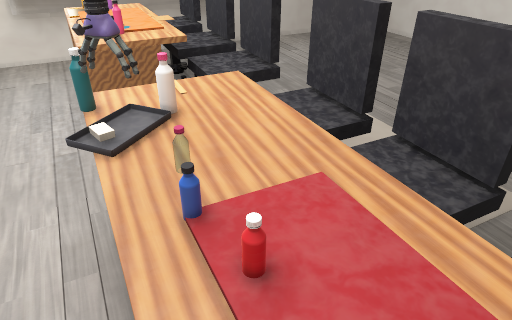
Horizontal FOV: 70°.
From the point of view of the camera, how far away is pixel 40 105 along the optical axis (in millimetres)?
3274

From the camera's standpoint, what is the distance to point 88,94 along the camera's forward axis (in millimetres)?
1303

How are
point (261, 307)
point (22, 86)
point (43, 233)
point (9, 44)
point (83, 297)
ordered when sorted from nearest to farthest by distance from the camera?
point (261, 307) → point (83, 297) → point (43, 233) → point (22, 86) → point (9, 44)

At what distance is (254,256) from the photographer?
642 millimetres

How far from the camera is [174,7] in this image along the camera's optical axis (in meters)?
4.717

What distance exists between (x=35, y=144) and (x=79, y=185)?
73.1cm

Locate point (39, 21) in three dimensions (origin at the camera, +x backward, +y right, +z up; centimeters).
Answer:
(-414.2, -243.0, 155.4)

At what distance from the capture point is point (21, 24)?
13.387 feet

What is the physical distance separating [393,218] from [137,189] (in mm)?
619

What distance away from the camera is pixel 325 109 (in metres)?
1.907

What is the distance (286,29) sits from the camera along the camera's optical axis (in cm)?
558.5

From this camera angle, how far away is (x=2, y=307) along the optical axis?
150.1 centimetres

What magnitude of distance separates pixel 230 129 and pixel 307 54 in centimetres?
378.2

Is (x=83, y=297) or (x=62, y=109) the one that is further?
(x=62, y=109)

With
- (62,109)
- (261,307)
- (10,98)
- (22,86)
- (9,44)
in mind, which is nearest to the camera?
(261,307)

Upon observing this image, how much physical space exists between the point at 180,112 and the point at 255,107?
27.5 centimetres

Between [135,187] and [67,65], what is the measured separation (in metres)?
4.005

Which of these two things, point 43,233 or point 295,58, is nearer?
point 43,233

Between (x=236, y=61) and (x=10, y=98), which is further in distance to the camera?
(x=10, y=98)

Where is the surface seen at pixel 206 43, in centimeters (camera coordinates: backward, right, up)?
(-305.7, -41.0, 96.5)

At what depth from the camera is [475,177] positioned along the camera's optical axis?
1314mm

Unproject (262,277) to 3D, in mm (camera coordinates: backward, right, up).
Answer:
(-672, 12, -214)

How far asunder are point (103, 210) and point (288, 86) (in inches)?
89.88
